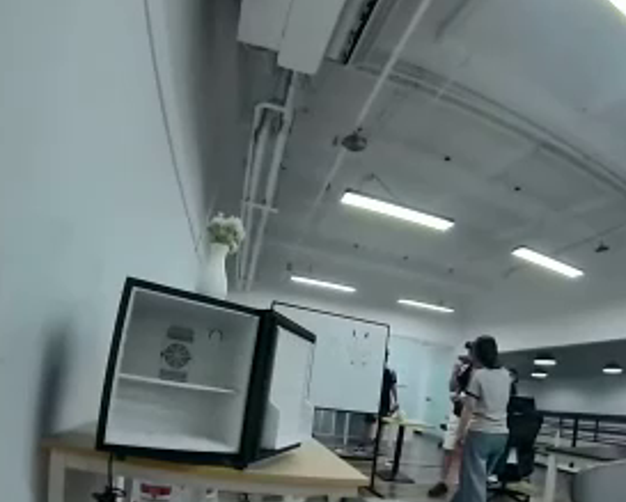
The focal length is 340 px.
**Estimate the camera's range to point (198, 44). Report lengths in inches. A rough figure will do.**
78

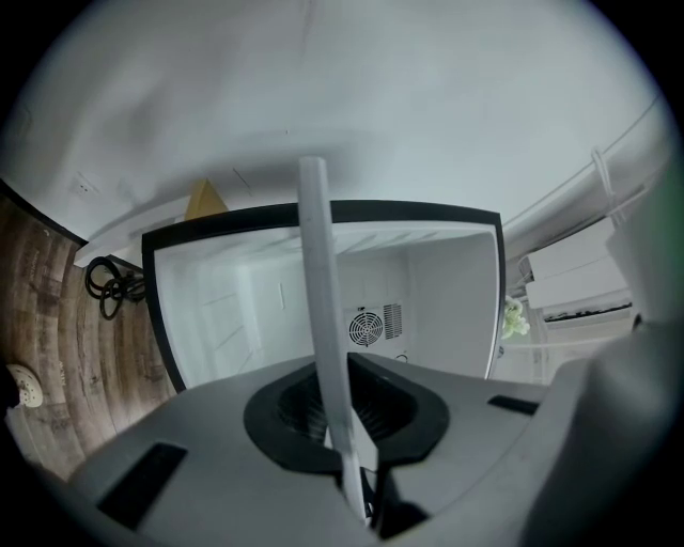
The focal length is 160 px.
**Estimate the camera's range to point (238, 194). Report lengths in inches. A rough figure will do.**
14

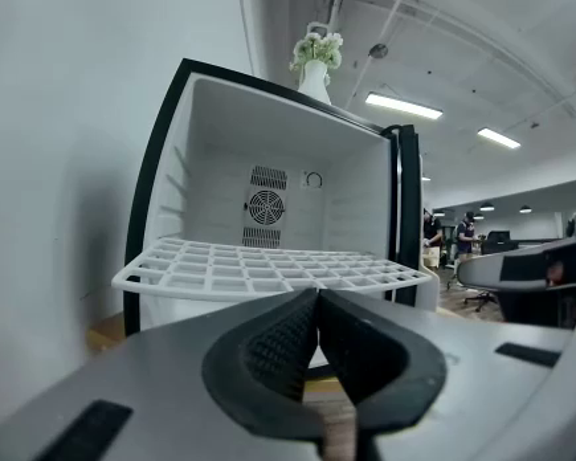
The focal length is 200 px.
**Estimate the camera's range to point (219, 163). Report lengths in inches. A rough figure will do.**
17

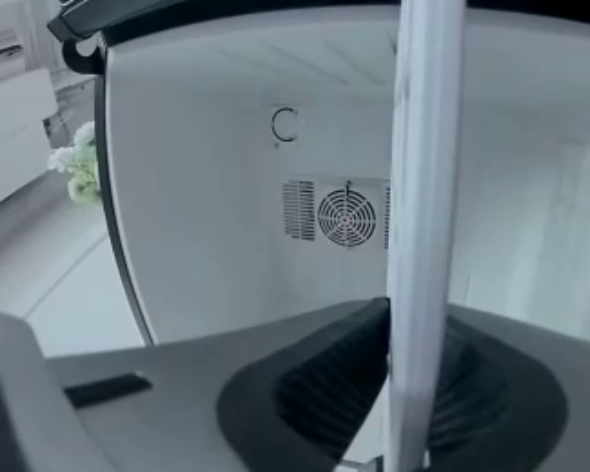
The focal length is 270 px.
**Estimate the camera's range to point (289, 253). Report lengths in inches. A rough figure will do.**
17

